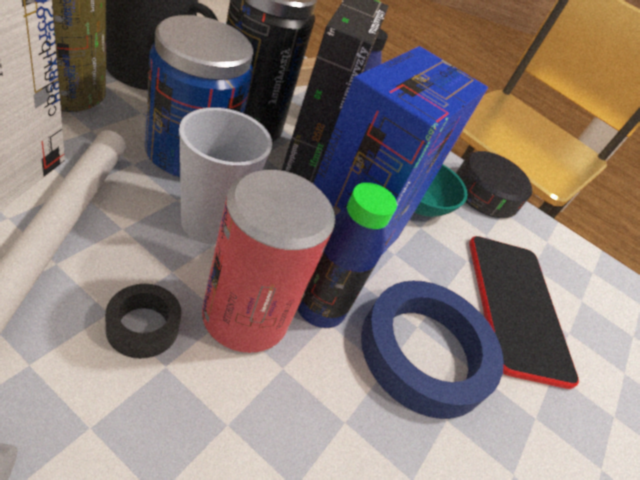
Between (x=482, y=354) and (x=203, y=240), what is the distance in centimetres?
24.3

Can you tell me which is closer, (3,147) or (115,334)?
(115,334)

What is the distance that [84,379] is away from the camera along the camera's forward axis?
313 mm

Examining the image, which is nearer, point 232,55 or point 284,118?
point 232,55

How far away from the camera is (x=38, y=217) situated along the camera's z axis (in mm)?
356

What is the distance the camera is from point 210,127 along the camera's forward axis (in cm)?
39.2

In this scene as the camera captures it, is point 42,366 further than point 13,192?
No

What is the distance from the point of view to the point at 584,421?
0.407m

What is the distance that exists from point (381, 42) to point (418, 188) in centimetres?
19.0

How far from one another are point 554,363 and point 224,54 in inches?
14.85

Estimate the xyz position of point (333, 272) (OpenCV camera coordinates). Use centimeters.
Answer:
(0.9, 2.3, 34.8)

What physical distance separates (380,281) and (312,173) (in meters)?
0.118

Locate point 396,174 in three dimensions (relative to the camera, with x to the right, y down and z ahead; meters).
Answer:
(0.052, -0.045, 0.339)

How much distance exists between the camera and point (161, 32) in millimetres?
388

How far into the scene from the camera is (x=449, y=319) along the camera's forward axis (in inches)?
16.75

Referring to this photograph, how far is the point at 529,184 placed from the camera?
1.871 feet

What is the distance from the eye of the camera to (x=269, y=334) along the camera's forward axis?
1.124 ft
